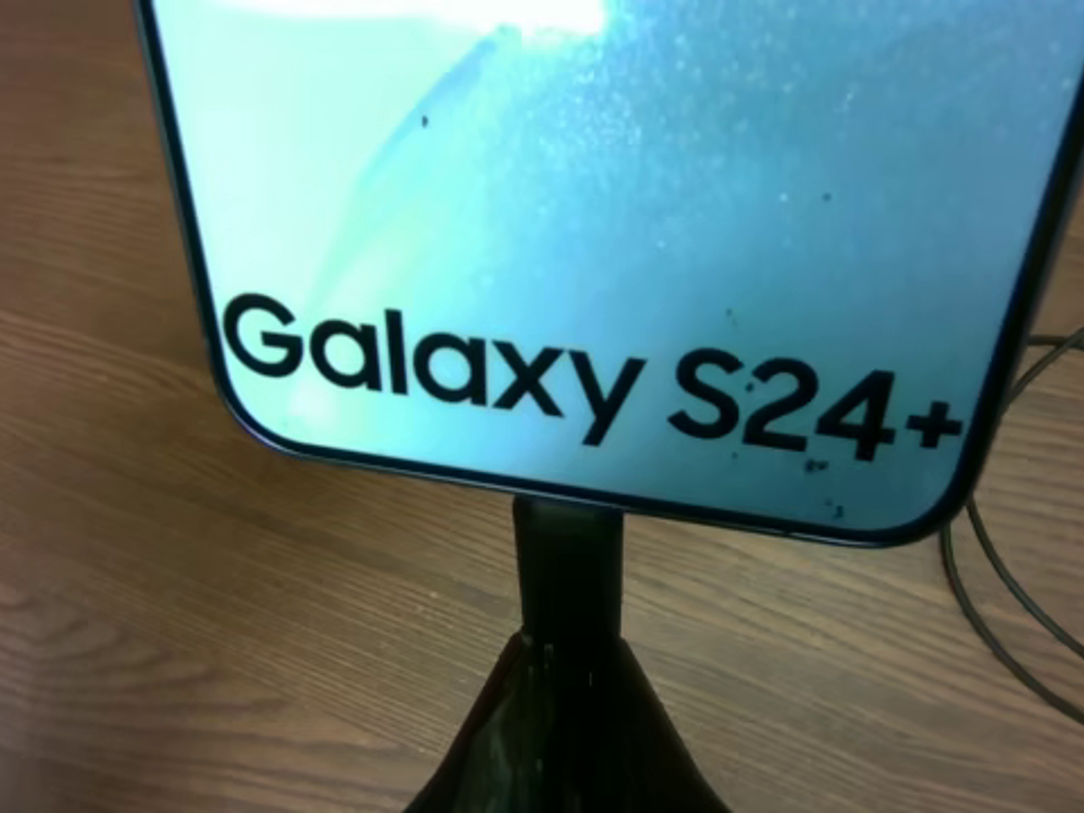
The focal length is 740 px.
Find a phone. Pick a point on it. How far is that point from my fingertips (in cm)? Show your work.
Where the fingertips would meet: at (585, 673), depth ≈ 9.5 cm
Phone: at (622, 245), depth ≈ 5.9 cm
Forward = object depth - fingertip depth = 5.9 - 9.5 = -3.6 cm
Right of the fingertips ≈ 0.3 cm
Down from the fingertips ≈ -4.8 cm
Total distance = √(forward² + right² + down²) = √((-3.6)² + 0.3² + (-4.8)²) = 6.0 cm
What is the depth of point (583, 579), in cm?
7.9
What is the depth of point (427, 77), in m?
0.056
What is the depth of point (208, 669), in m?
0.415
